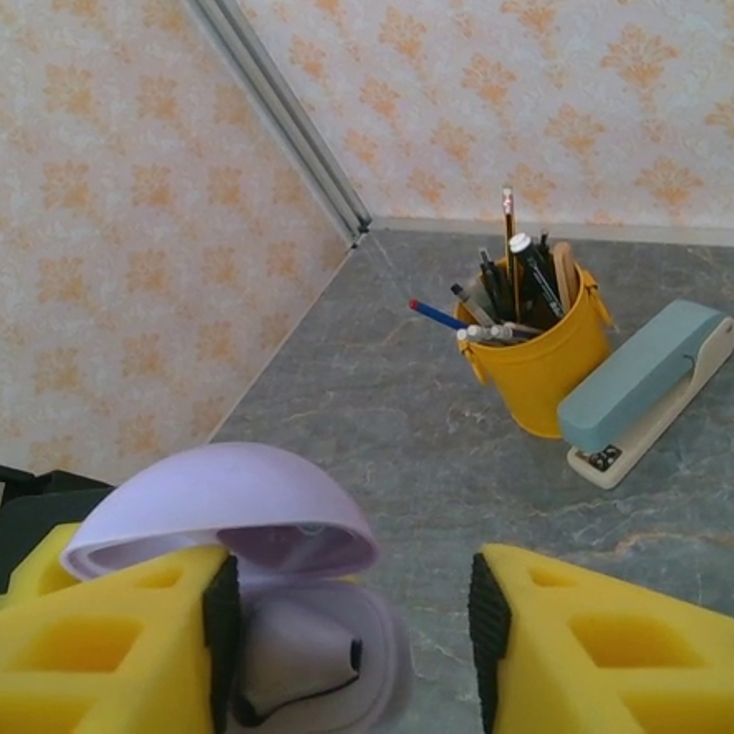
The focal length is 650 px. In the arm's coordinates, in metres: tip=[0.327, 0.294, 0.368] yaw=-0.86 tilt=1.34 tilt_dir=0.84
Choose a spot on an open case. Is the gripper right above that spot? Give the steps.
Open case: at (313, 653)
Where the gripper would land: (355, 574)
Gap right in the image ≈ -0.006 m
Gap up in the image ≈ -0.011 m
Image right, in the arm's axes = (cos(yaw), sin(yaw)) = (cos(-0.86), sin(-0.86)) = (0.652, -0.758)
Image up, in the arm's axes = (-sin(yaw), cos(yaw)) = (0.758, 0.652)
Move = gap right · image right + gap up · image up = -0.006 · (0.652, -0.758) + (-0.011) · (0.758, 0.652) = (-0.012, -0.003) m
New position = tip + move = (0.327, 0.294) + (-0.012, -0.003) = (0.315, 0.291) m
Distance to move = √((-0.012)² + (-0.003)²) = 0.012 m
Lined up (within 0.02 m)? 0.012 < 0.02, so yes
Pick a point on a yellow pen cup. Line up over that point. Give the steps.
Yellow pen cup: at (531, 352)
Where the gripper would land: (355, 574)
Gap right in the image ≈ 0.001 m
Gap up in the image ≈ 0.271 m
Image right, in the arm's axes = (cos(yaw), sin(yaw)) = (cos(-0.86), sin(-0.86)) = (0.652, -0.758)
Image up, in the arm's axes = (-sin(yaw), cos(yaw)) = (0.758, 0.652)
Move = gap right · image right + gap up · image up = 0.001 · (0.652, -0.758) + 0.271 · (0.758, 0.652) = (0.206, 0.176) m
New position = tip + move = (0.327, 0.294) + (0.206, 0.176) = (0.533, 0.470) m
Distance to move = √(0.206² + 0.176²) = 0.271 m
Lined up before moving (within 0.02 m)? 0.271 ≥ 0.02, so no
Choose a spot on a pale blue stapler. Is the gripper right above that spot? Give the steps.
Pale blue stapler: at (647, 381)
Where the gripper would land: (355, 574)
Gap right in the image ≈ 0.062 m
Gap up in the image ≈ 0.258 m
Image right, in the arm's axes = (cos(yaw), sin(yaw)) = (cos(-0.86), sin(-0.86)) = (0.652, -0.758)
Image up, in the arm's axes = (-sin(yaw), cos(yaw)) = (0.758, 0.652)
Move = gap right · image right + gap up · image up = 0.062 · (0.652, -0.758) + 0.258 · (0.758, 0.652) = (0.236, 0.121) m
New position = tip + move = (0.327, 0.294) + (0.236, 0.121) = (0.563, 0.415) m
Distance to move = √(0.236² + 0.121²) = 0.265 m
Lined up (within 0.02 m)? 0.265 ≥ 0.02, so no
